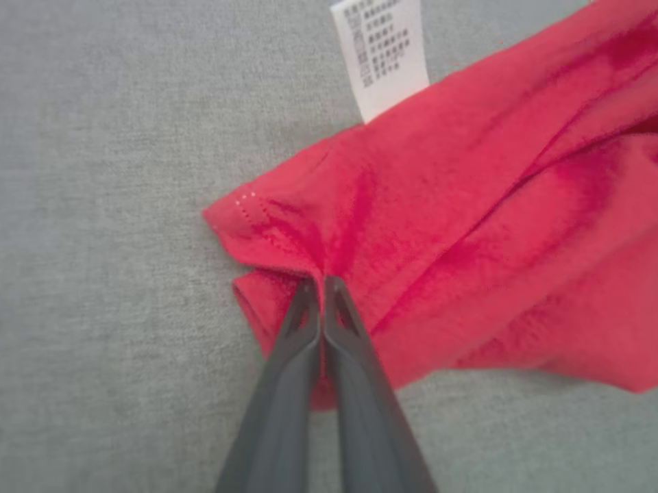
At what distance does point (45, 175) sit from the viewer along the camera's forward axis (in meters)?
0.108

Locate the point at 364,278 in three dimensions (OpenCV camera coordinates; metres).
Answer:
(0.012, 0.011, 0.111)

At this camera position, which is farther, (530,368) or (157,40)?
(157,40)

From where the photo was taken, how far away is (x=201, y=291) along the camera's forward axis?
104mm

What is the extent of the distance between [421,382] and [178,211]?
100 mm

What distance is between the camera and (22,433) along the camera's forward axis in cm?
8.2

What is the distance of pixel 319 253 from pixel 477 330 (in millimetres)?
56

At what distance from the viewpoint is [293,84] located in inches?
5.78

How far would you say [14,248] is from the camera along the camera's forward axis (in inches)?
3.85

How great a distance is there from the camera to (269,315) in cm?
10.3

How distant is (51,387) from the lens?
0.087m

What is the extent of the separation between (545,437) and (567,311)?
0.046 m

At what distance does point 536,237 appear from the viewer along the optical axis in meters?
0.123

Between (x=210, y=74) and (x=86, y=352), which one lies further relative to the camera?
(x=210, y=74)

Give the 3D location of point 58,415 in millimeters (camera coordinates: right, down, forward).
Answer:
(-73, 46, 85)

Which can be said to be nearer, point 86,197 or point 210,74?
point 86,197

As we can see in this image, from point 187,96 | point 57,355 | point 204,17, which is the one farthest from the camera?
point 204,17

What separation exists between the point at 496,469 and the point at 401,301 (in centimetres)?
6.3

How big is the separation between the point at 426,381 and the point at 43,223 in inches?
5.25

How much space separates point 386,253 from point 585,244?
0.224ft

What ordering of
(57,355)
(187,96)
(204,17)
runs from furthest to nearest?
(204,17), (187,96), (57,355)

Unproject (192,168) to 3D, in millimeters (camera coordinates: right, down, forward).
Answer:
(-48, -28, 120)

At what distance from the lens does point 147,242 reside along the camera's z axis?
4.19 inches
